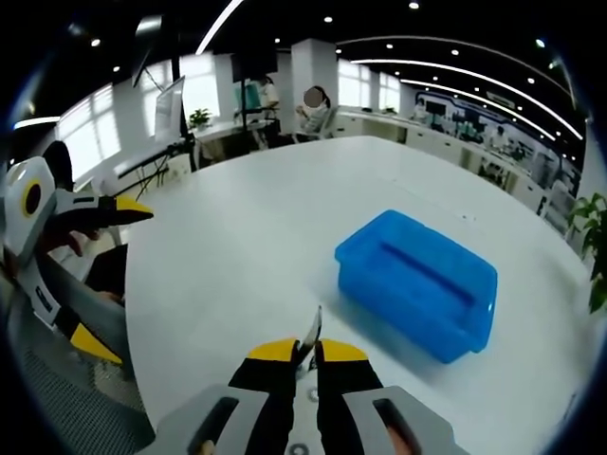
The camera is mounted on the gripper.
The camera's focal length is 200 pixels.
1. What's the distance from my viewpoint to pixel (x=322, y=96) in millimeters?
The camera is 1556 mm from pixel (x=322, y=96).
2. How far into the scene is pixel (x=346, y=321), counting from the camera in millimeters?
179 mm from the camera.
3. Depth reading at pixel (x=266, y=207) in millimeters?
It's roughly 347 mm from the lens.
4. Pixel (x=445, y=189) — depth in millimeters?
It's 430 mm away.
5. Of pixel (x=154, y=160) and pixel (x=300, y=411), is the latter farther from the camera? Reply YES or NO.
NO.
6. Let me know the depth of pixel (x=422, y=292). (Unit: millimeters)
The camera is 195 mm from pixel (x=422, y=292).
